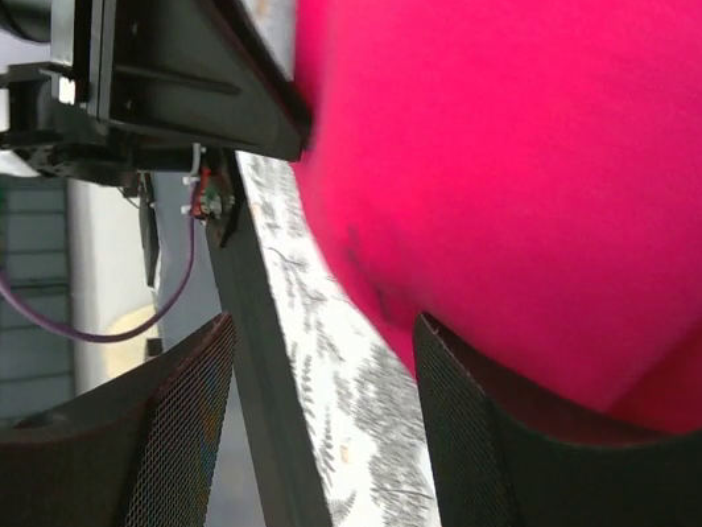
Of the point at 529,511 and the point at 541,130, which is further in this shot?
the point at 541,130

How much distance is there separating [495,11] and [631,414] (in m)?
0.10

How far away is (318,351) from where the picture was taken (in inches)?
10.59

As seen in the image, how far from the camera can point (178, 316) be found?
64.5cm

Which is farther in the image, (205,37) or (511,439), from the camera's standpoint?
(205,37)

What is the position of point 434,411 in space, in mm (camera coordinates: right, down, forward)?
(19, 34, 120)

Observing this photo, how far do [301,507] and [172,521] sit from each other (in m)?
0.23

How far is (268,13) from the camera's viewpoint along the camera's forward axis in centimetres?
30.9

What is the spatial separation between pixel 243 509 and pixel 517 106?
400 mm

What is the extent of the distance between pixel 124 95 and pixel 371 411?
168 millimetres

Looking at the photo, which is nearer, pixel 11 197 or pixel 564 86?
pixel 564 86

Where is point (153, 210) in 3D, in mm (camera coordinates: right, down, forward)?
(-316, -84, 814)

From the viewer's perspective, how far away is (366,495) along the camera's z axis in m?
0.23

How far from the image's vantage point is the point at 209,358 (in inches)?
4.54

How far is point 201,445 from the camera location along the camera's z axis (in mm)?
109

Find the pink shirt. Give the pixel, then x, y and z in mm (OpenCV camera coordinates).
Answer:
(524,131), at (41, -31, 125)

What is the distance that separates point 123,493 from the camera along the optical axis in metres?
0.07

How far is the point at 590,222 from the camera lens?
11.5 centimetres
